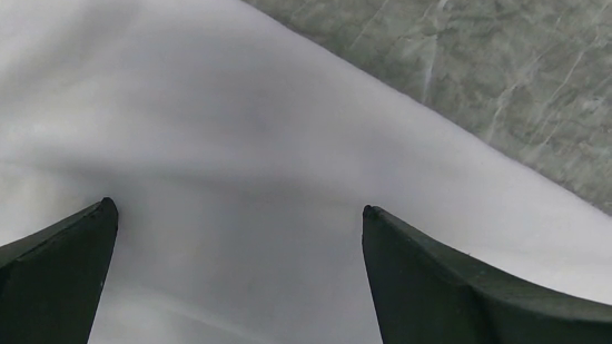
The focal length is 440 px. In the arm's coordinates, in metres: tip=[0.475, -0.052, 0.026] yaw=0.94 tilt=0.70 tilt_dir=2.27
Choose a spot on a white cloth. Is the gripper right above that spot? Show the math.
White cloth: pixel (76, 70)
Where the gripper would land: (232, 203)
Error right in the image: about -0.051 m
Error up in the image: about 0.048 m
Image right, in the arm's axes = (cos(yaw), sin(yaw)) = (cos(0.94), sin(0.94)) = (0.590, 0.808)
Image up, in the arm's axes = (-sin(yaw), cos(yaw)) = (-0.808, 0.590)
Move = error right * image right + error up * image up = -0.051 * (0.590, 0.808) + 0.048 * (-0.808, 0.590) = (-0.069, -0.013) m
Target = tip + move = (0.475, -0.052) + (-0.069, -0.013) = (0.406, -0.065) m
Distance to move = sqrt((-0.069)^2 + (-0.013)^2) = 0.070 m
Lined up (within 0.02 m)? 0.070 >= 0.02, so no
